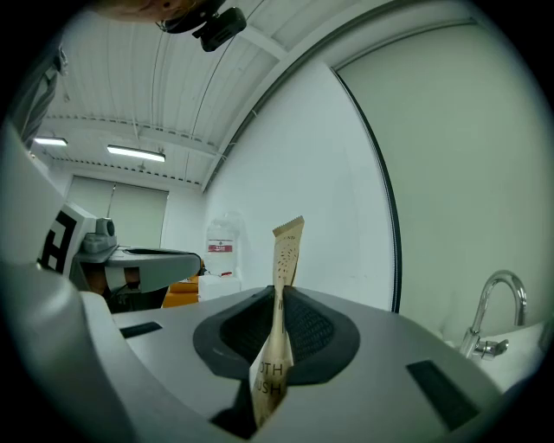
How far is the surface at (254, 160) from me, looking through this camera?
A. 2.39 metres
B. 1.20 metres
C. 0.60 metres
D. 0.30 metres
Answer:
B. 1.20 metres
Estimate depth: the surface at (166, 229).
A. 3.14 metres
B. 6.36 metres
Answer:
A. 3.14 metres
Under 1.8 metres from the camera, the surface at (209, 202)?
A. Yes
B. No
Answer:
B. No
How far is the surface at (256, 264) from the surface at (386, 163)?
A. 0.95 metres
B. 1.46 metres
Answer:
A. 0.95 metres
